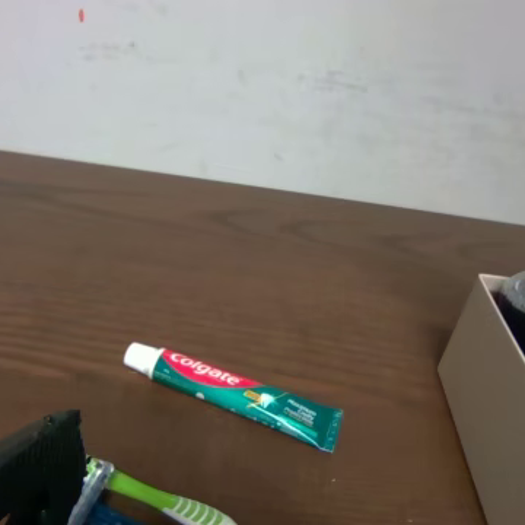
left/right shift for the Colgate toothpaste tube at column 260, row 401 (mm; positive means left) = +25
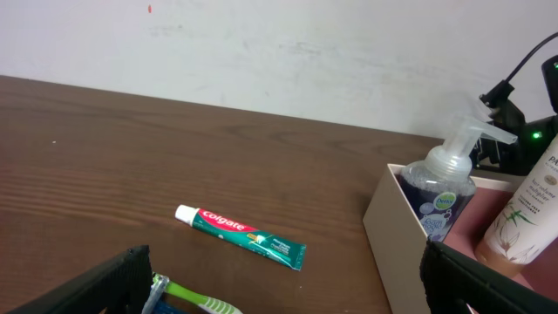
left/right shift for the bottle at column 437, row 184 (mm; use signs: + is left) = -158
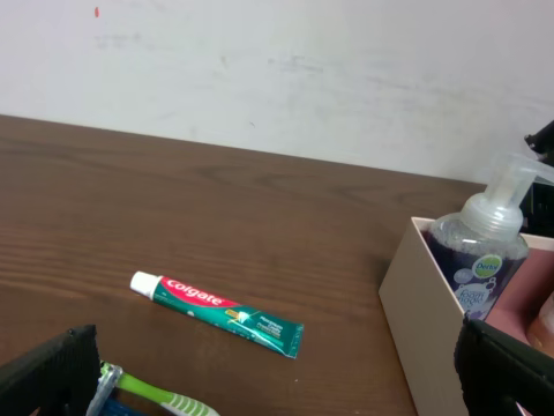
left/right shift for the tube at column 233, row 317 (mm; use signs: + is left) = +29
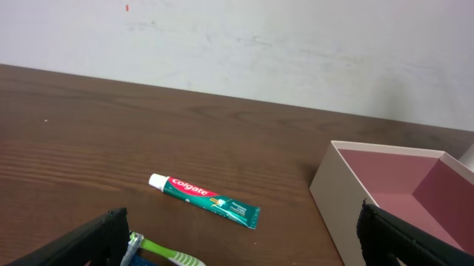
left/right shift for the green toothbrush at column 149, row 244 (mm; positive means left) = +91
